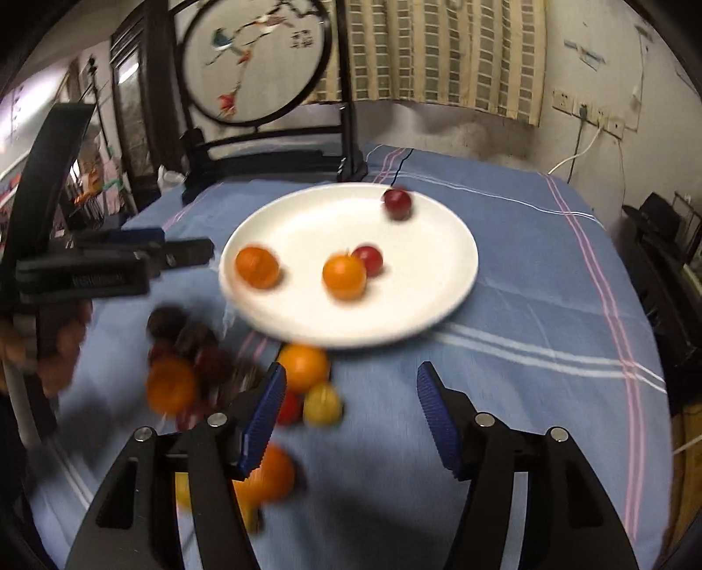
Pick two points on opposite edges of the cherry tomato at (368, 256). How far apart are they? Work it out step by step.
Physical size ≈ 3.0 cm
Opposite edges: (360, 246), (380, 272)
Size in pixels = √((380 − 360)² + (272 − 246)²) = 33 px
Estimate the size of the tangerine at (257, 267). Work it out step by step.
Physical size ≈ 3.5 cm
Opposite edges: (244, 280), (272, 253)
Size in pixels = √((272 − 244)² + (280 − 253)²) = 39 px
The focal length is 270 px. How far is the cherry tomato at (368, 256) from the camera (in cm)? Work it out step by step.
Distance from the camera = focal length × physical size / size in pixels = 270 × 3.0 / 33 = 24.5 cm
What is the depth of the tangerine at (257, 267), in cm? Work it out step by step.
Distance from the camera = focal length × physical size / size in pixels = 270 × 3.5 / 39 = 24.2 cm
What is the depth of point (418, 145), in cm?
93.3
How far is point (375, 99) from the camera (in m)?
0.75
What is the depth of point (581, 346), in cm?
18.2
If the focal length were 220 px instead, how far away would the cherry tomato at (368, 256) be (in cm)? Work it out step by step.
Distance from the camera = focal length × physical size / size in pixels = 220 × 3.0 / 33 = 20.0 cm
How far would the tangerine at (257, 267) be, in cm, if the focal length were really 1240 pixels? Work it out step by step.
Distance from the camera = focal length × physical size / size in pixels = 1240 × 3.5 / 39 = 111.3 cm
